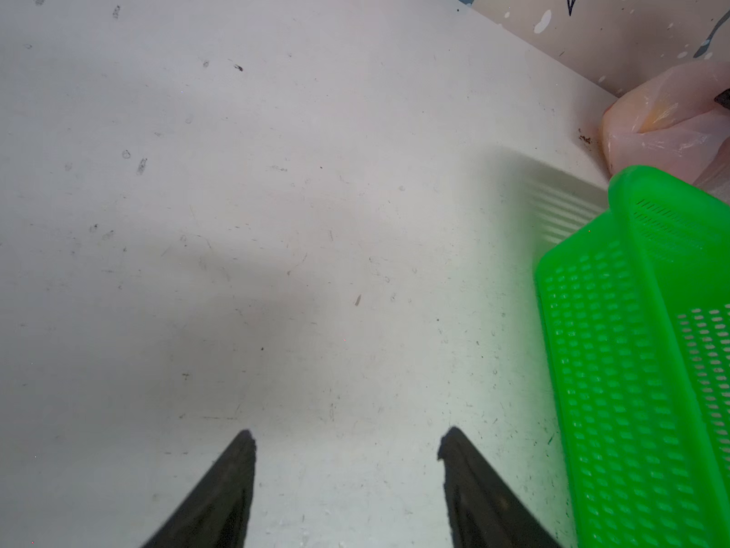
Question: Give me the depth of the fruit at pixel (x=658, y=117). In inches, please. A rough figure will do.
Answer: It's 15 inches away.

Question: what is distance of pixel (x=673, y=521) to the camera
In inches, please. A rough figure will do.
Answer: 7 inches from the camera.

Question: Checking: how far is pixel (x=539, y=226) from my camera right now? In inches, please. A rough figure will do.
Answer: Approximately 13 inches.

